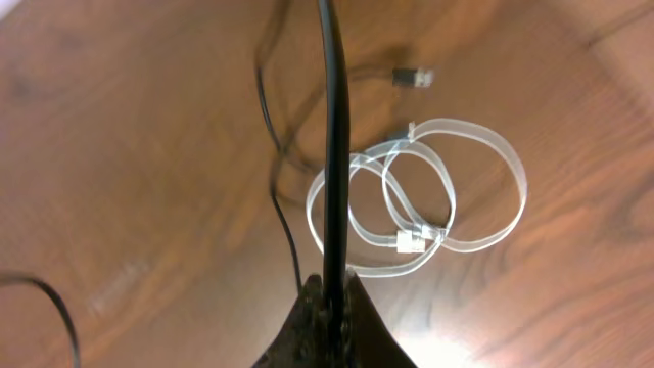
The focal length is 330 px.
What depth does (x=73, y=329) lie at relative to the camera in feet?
1.155

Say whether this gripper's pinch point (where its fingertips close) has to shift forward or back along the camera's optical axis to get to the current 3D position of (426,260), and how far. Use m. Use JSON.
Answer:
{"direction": "forward", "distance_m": 0.223}

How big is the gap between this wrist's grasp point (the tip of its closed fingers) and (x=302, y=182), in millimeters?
237

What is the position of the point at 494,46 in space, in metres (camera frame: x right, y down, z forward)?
(0.161, -0.129, 0.311)

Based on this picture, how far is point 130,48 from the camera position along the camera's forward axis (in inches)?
13.53

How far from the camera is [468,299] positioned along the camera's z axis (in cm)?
31.4

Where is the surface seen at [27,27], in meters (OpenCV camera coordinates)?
(-0.318, -0.167, 0.353)

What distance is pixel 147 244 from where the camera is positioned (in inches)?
13.54

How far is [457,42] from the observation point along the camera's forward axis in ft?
1.031

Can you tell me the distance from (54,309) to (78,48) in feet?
0.920

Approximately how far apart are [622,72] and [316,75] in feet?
0.927

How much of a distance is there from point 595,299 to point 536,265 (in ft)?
0.197

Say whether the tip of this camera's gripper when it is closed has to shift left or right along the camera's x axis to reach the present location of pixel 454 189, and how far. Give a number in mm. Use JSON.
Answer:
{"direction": "right", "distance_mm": 124}

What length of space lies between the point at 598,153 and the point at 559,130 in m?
0.041

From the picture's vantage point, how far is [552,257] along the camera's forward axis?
30.7cm

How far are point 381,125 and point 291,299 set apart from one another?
193 mm

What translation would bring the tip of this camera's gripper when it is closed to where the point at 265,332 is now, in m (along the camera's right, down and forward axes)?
(-0.059, 0.116, 0.238)

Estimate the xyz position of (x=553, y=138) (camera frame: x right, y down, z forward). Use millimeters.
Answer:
(214, -41, 307)

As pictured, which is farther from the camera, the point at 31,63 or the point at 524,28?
the point at 31,63

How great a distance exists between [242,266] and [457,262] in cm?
21.0

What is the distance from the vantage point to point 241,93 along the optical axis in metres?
0.334

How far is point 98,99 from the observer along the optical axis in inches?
13.67

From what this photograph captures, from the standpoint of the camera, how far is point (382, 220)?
1.055ft

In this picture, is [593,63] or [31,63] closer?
[593,63]

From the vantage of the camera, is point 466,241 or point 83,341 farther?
point 83,341
